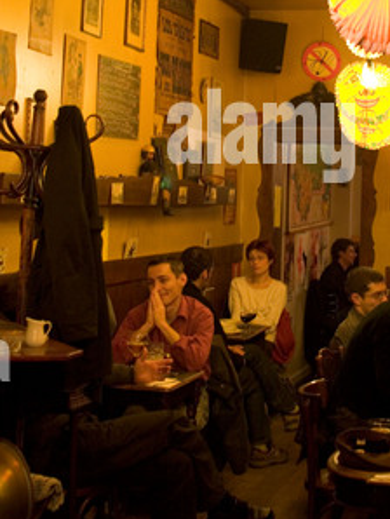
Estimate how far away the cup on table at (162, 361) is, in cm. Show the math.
Opposite edges: (150, 341), (168, 376)
Real size ~ 20.5 cm
Apparent size = sqrt((168 - 150)**2 + (376 - 341)**2) = 39 px
Focal length ~ 900 px
Distance = focal length * real size / apparent size = 900 * 20.5 / 39 = 473.1 cm
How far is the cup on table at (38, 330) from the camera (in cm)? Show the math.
Opposite edges: (34, 318), (34, 347)
Real size ~ 11.5 cm
Apparent size = 347 - 318 = 29 px
Distance = focal length * real size / apparent size = 900 * 11.5 / 29 = 356.9 cm
